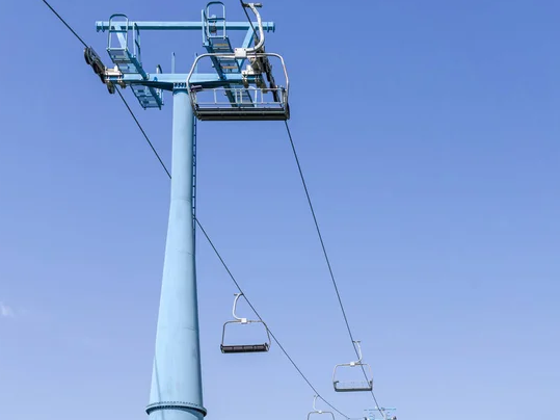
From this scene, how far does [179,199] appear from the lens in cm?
2147

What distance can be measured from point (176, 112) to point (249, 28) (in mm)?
3048

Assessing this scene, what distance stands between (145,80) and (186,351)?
735 cm

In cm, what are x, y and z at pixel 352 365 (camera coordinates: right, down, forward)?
(286, 610, 3434)

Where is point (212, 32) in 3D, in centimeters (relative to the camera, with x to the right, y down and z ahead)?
(-168, -441, 2173)

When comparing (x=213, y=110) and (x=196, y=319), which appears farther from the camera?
(x=196, y=319)

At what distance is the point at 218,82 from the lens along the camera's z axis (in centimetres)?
2274

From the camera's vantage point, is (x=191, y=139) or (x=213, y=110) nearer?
(x=213, y=110)

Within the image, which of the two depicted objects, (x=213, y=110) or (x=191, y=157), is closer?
(x=213, y=110)

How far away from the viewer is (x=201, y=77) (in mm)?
23049

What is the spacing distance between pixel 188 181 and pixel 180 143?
109 cm

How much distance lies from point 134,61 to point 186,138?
2314 mm

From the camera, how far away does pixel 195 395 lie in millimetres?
19420

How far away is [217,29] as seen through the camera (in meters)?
21.8

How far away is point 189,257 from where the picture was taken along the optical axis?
68.2ft

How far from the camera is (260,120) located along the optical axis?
15.2 meters

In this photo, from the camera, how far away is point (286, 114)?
49.8 ft

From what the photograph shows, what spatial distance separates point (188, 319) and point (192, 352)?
77 centimetres

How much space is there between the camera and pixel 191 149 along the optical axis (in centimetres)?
2234

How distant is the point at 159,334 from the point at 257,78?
6516 mm

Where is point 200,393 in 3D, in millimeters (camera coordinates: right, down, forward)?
(-1794, 4112, 19607)
